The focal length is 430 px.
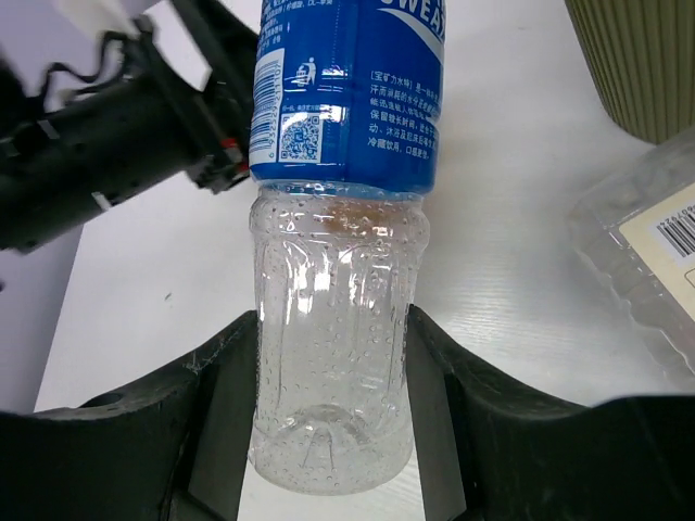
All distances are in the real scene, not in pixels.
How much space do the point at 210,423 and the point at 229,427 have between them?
15 millimetres

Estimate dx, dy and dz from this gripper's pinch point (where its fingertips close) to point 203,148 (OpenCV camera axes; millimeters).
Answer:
(-71, -80, 75)

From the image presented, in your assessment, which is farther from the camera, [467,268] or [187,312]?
[187,312]

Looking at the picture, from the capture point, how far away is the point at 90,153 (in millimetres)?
208

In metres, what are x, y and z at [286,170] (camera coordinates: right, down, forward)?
(-0.019, -0.028, 0.128)

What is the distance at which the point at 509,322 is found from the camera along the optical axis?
10.38 inches

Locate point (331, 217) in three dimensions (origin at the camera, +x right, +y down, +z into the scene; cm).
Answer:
(-0.5, -1.4, 12.8)

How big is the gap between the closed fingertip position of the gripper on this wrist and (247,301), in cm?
27.2

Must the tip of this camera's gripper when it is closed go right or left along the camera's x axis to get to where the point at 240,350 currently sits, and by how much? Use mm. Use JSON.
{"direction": "left", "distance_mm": 24}

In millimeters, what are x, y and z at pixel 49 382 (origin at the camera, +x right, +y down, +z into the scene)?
(-423, 167, 597)

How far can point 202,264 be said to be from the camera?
1.502 feet

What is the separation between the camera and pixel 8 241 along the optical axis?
0.209 meters

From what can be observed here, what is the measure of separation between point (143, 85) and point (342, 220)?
0.503 ft

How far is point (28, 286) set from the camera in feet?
2.113

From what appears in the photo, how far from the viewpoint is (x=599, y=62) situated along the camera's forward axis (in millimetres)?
192

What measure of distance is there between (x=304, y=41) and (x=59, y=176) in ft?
0.499

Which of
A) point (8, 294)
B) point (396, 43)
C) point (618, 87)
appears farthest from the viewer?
point (8, 294)

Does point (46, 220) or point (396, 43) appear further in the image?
point (46, 220)

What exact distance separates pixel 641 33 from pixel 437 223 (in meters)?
0.172

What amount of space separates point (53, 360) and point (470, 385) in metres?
0.701

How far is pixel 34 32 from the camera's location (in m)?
0.645

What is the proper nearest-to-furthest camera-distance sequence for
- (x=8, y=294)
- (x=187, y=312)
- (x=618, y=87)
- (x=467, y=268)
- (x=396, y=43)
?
(x=396, y=43)
(x=618, y=87)
(x=467, y=268)
(x=187, y=312)
(x=8, y=294)

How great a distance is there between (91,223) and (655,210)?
0.701 m

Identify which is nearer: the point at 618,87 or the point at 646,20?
the point at 646,20

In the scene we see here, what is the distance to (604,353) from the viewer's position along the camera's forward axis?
0.232 metres

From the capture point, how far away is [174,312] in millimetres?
467

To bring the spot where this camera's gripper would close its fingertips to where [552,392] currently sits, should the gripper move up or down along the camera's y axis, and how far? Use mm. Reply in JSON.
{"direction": "down", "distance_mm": 54}
